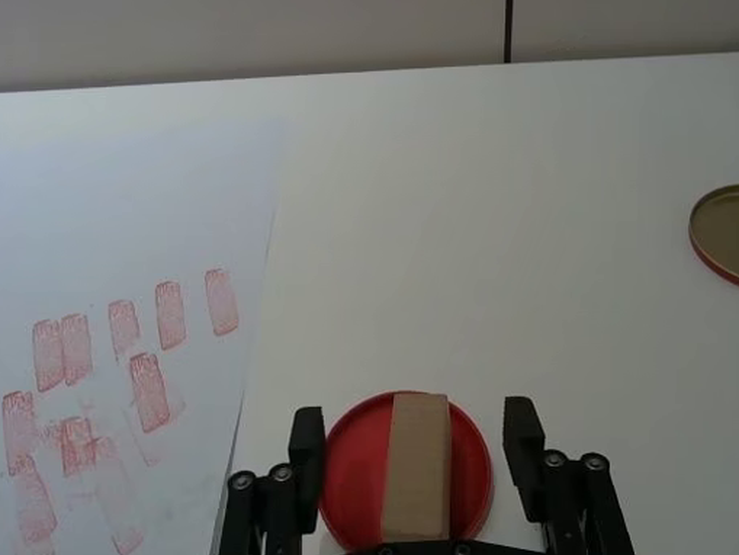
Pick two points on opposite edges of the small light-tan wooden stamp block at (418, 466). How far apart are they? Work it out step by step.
True span: about 2.0 cm
Edge pixels: (388, 466), (450, 468)
Apparent span = sqrt((450 - 388)^2 + (468 - 466)^2) = 62 px
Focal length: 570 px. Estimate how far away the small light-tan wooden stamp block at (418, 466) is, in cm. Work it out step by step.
Depth = focal length * true span / apparent span = 570 * 2.0 / 62 = 18.4 cm
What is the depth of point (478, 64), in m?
0.39
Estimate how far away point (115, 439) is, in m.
0.25
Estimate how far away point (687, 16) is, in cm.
35.6
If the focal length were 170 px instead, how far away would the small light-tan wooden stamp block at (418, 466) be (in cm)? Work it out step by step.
Depth = focal length * true span / apparent span = 170 * 2.0 / 62 = 5.5 cm
